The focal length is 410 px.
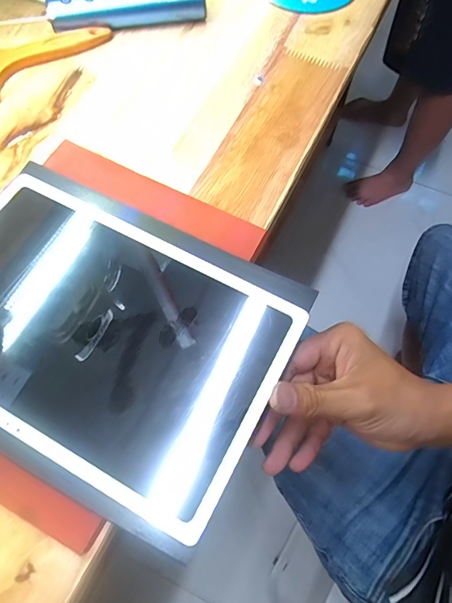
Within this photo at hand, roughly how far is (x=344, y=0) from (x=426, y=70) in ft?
2.038

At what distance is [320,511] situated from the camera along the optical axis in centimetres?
43.0

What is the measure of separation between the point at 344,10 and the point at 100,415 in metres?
0.456

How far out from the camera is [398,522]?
39.9 centimetres

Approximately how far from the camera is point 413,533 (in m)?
0.383

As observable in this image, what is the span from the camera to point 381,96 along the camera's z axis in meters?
1.255

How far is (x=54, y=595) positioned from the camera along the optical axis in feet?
0.780

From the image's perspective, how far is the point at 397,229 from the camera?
3.679 ft

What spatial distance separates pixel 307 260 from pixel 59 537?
0.957m

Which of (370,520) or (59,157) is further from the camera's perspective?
(370,520)

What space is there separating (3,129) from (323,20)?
1.085ft

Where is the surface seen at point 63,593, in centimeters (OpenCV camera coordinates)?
(-9.3, 16.8, 23.9)

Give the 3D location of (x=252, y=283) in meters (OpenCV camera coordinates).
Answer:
(0.018, -0.012, 0.284)

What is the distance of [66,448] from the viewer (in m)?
0.242

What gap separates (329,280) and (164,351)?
35.24 inches

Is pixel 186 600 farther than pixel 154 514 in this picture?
Yes

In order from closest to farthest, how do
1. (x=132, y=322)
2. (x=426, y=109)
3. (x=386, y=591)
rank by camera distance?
(x=132, y=322) → (x=386, y=591) → (x=426, y=109)

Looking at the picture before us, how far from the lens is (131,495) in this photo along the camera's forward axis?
233 millimetres

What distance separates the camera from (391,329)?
1.034 m

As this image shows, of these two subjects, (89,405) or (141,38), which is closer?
(89,405)

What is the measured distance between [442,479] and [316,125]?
1.178 feet

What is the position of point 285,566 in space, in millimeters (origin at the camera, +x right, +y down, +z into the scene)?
(121, 533, 834)

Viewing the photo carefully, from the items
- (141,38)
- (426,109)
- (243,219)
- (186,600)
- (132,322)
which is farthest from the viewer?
(426,109)
